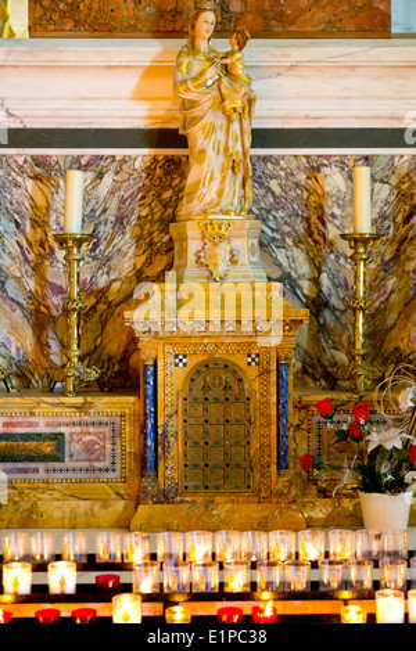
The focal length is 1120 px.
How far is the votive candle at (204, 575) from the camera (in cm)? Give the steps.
Edge pixels: (204, 563), (204, 592)
Physical size ≈ 10.3 cm
Apparent size = 592 − 563 = 29 px
Depth = focal length × physical size / apparent size = 1120 × 10.3 / 29 = 397.8 cm
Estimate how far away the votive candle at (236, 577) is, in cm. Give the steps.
Edge pixels: (234, 560), (234, 593)
Physical size ≈ 11.3 cm
Apparent size = 593 − 560 = 33 px
Depth = focal length × physical size / apparent size = 1120 × 11.3 / 33 = 383.5 cm
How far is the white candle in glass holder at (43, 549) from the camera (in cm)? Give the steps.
Edge pixels: (40, 532), (40, 563)
Physical size ≈ 12.2 cm
Apparent size = 563 − 532 = 31 px
Depth = focal length × physical size / apparent size = 1120 × 12.2 / 31 = 440.8 cm
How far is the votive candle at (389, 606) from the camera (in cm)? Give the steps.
Edge pixels: (389, 589), (389, 623)
Physical size ≈ 11.0 cm
Apparent size = 623 − 589 = 34 px
Depth = focal length × physical size / apparent size = 1120 × 11.0 / 34 = 362.4 cm
